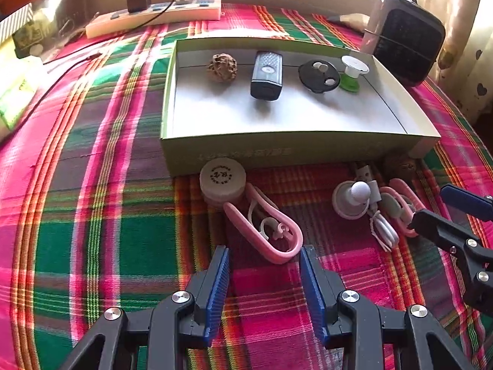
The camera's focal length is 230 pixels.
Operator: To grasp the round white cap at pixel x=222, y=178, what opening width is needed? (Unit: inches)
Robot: 1.1
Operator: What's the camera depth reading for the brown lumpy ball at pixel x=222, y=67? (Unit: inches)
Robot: 7.3
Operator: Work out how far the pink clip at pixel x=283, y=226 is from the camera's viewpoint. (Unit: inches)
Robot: 5.2
